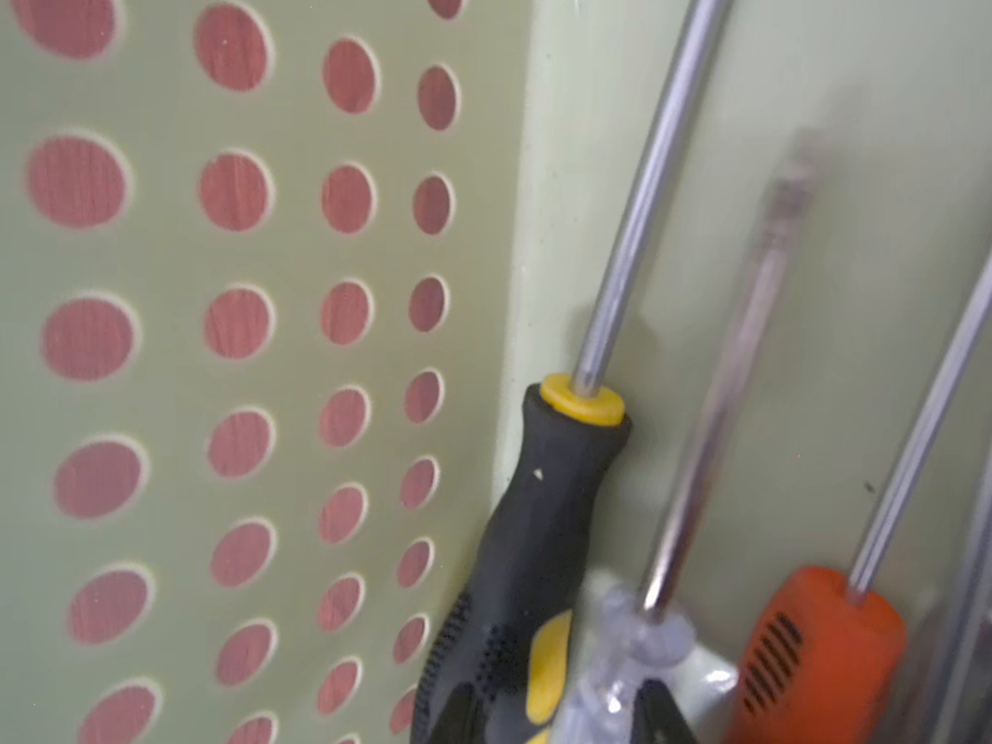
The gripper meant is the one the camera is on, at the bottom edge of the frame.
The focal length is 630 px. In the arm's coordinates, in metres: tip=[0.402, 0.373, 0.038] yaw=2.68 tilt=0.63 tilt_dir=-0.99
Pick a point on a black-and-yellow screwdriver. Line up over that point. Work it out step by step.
Black-and-yellow screwdriver: pixel (503, 632)
Where the gripper would land: (614, 682)
Error right in the picture: about -0.016 m
Error up in the picture: about 0.009 m
Picture right, in the arm's axes = (cos(yaw), sin(yaw)) = (cos(2.68), sin(2.68)) = (-0.895, 0.445)
Picture up, in the arm's axes = (-sin(yaw), cos(yaw)) = (-0.445, -0.895)
Move = error right * picture right + error up * picture up = -0.016 * (-0.895, 0.445) + 0.009 * (-0.445, -0.895) = (0.010, -0.015) m
Target = tip + move = (0.402, 0.373) + (0.010, -0.015) = (0.412, 0.358) m
Distance to move = sqrt(0.010^2 + (-0.015)^2) = 0.018 m
Lined up before the move (within 0.02 m)? 0.018 < 0.02, so yes
